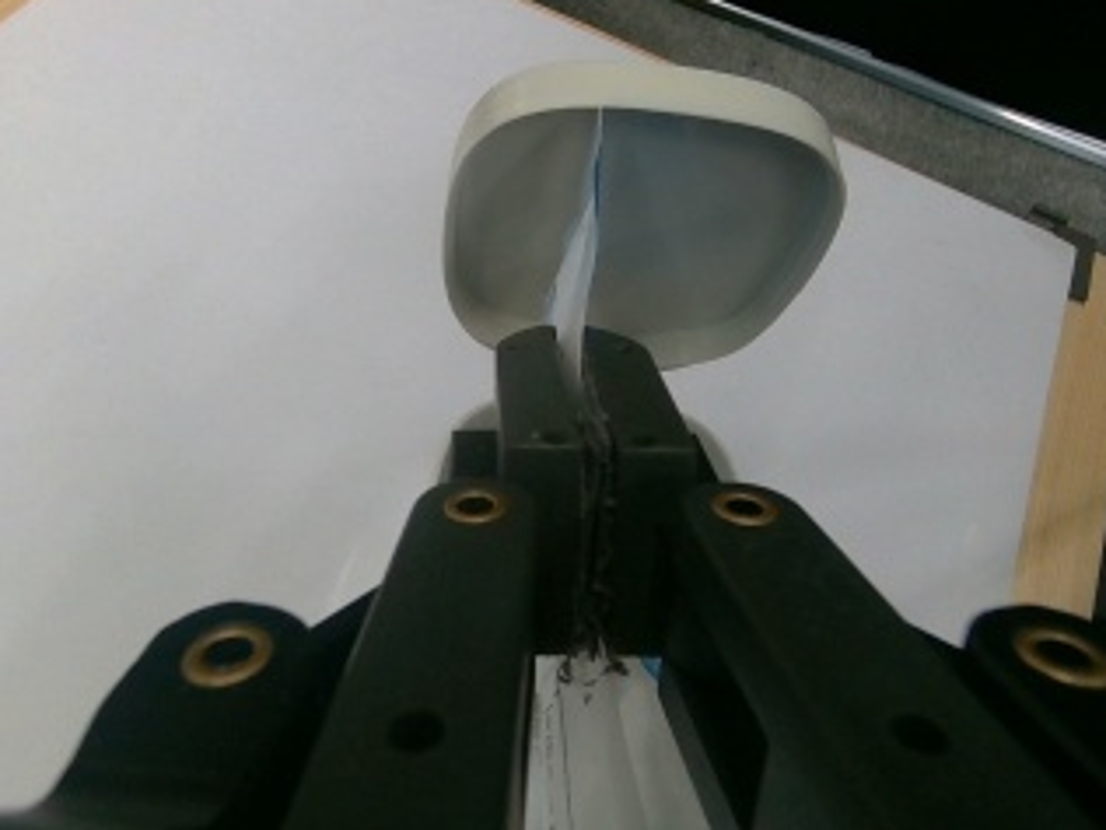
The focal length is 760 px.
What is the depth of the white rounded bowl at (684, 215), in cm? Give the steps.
Physical size ≈ 7.5 cm
Edge pixels: (448, 187), (830, 239)
Size in pixels = √((830 - 448)² + (239 - 187)²) = 386 px
Distance = focal length · physical size / size in pixels = 760 · 7.5 / 386 = 14.8 cm
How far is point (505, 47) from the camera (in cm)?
38.6
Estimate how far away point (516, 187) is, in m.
0.144
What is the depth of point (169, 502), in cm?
26.6
